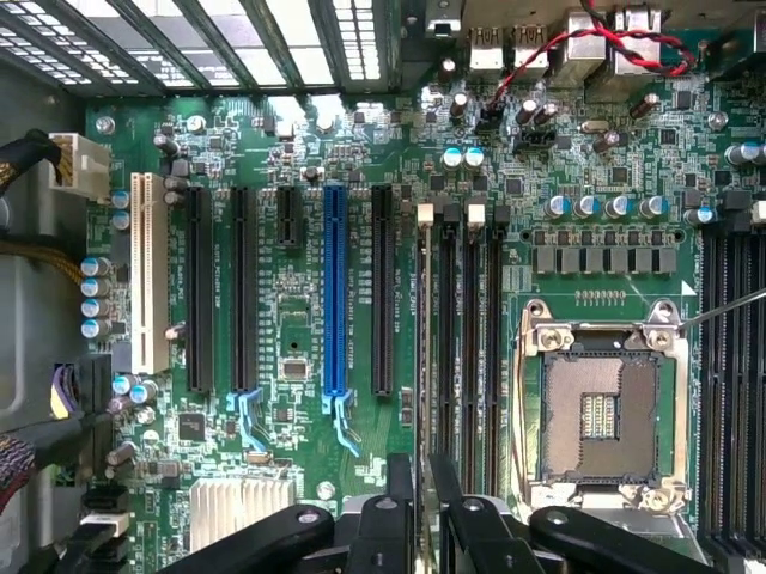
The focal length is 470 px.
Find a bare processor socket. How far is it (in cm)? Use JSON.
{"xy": [597, 405], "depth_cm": 20.7}
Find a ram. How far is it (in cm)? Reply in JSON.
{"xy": [426, 358], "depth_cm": 20.5}
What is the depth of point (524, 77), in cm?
19.9
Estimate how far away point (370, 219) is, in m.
0.210
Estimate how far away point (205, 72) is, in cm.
19.3
